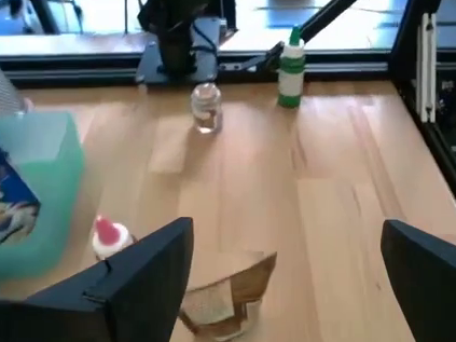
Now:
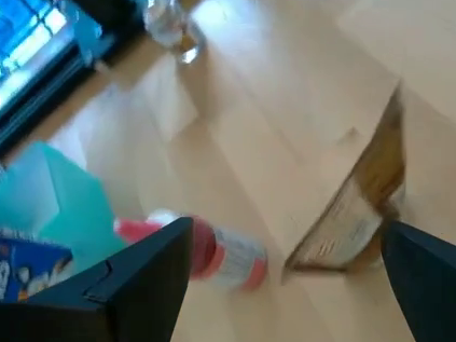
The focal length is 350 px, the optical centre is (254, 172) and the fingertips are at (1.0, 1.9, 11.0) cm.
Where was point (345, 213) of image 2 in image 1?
[217, 294]
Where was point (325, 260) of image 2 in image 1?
[191, 313]
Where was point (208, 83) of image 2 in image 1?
[202, 156]
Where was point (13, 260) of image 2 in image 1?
[0, 182]
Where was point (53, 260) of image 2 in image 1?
[21, 198]
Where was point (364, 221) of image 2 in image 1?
[225, 307]
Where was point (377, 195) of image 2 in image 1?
[240, 298]
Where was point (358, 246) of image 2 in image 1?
[213, 319]
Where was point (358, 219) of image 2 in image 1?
[223, 303]
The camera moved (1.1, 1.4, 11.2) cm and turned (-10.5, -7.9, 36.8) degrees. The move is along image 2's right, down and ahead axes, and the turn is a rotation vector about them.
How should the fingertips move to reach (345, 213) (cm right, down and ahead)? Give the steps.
Same point in image 1: (217, 294)
Lens distortion: small
Without the rotation = (217, 294) rotated by (10.5, 7.9, -36.8) degrees = (321, 214)
Shift in x = 321 - 345 = -24 px
Pixels from centre = 321 - 254 = 67 px
Depth = (focal length * move right - pixels from centre * move ahead) / shift = (350 * 1.1 - 67 * 11.2) / (-24) = (385 - 750.4) / (-24) = -365.4 / (-24) = 15.2 cm
Right of the camera = (x - centre x) * depth / focal length = (345 - 254) * 15.2 / 350 = 4.0 cm
Down from the camera = (y - centre y) * depth / focal length = (213 - 172) * 15.2 / 350 = 1.8 cm
Offset = (right, down, depth) - fingertips = (4.0, 1.8, 15.2) - (1.0, 1.9, 11.0) = (3.0, -0.1, 4.2) cm
Between the fingers? no
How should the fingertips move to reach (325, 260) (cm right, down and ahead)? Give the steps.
Same point in image 1: (191, 313)
Lens distortion: small, but there's too little parallax to triangulate reliably
Depth by eye: about 16.5 cm
Right of the camera = (x - centre x) * depth / focal length = (325 - 254) * 16.5 / 350 = 3.3 cm
Down from the camera = (y - centre y) * depth / focal length = (260 - 172) * 16.5 / 350 = 4.1 cm
Offset = (right, down, depth) - fingertips = (3.3, 4.1, 16.5) - (1.0, 1.9, 11.0) = (2.3, 2.2, 5.5) cm
Between the fingers? no
